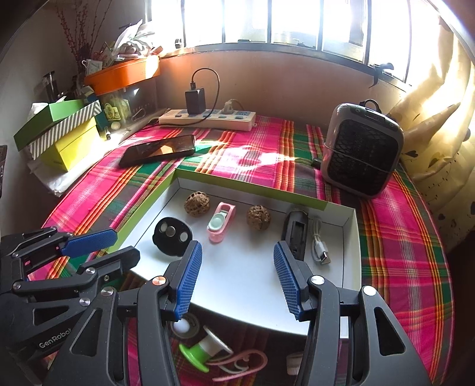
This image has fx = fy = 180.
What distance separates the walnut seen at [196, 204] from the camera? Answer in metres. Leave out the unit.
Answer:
0.206
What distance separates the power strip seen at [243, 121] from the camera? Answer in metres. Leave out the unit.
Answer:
0.385
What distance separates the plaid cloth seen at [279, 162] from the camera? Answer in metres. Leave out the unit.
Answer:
0.306
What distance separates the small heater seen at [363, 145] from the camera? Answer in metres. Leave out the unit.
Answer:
0.194
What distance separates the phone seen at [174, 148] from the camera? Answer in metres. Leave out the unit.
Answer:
0.328
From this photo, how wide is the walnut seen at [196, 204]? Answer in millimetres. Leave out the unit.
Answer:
31
